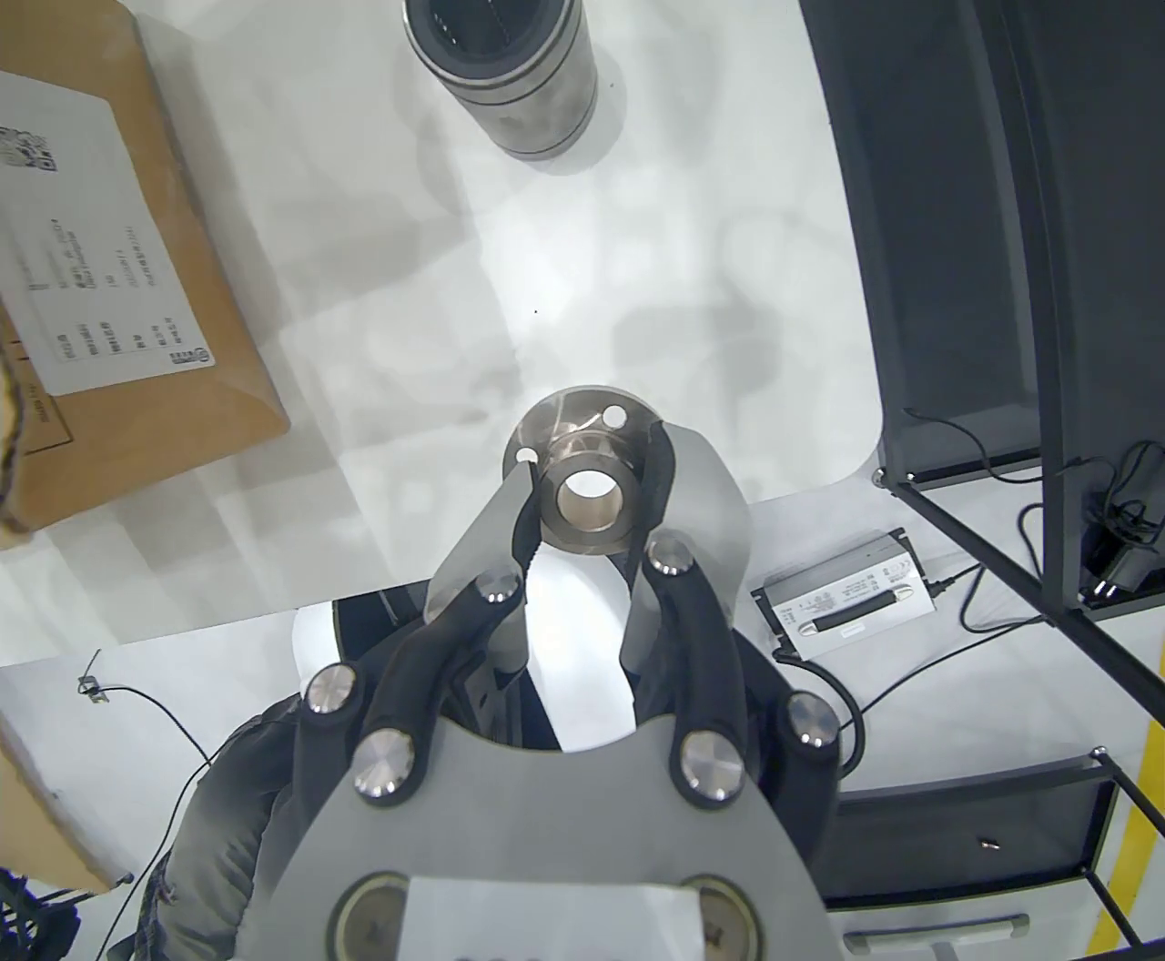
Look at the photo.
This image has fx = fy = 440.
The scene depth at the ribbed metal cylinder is 4.6 in.
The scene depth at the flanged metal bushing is 5.0 in.
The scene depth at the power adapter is 29.2 in.
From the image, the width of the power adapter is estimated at 5.7 in.
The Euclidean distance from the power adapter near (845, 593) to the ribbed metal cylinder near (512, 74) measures 34.3 in.
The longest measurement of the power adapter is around 10.2 in.
